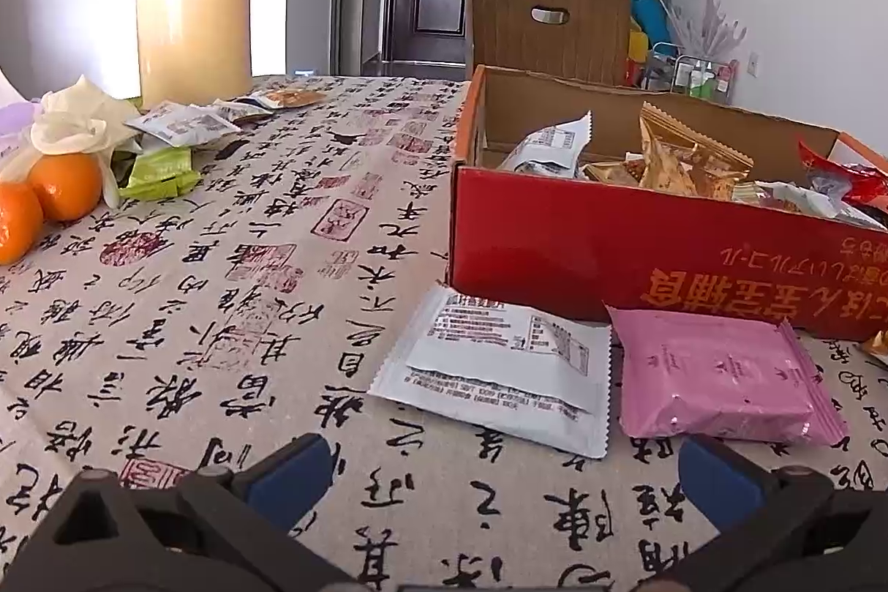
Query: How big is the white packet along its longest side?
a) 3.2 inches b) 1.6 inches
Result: a) 3.2 inches
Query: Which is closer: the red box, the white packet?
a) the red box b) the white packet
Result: b) the white packet
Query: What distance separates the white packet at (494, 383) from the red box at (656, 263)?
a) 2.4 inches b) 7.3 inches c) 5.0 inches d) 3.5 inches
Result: d) 3.5 inches
